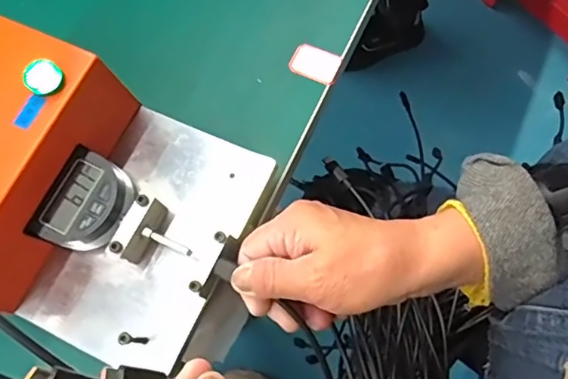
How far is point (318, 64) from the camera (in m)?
0.392
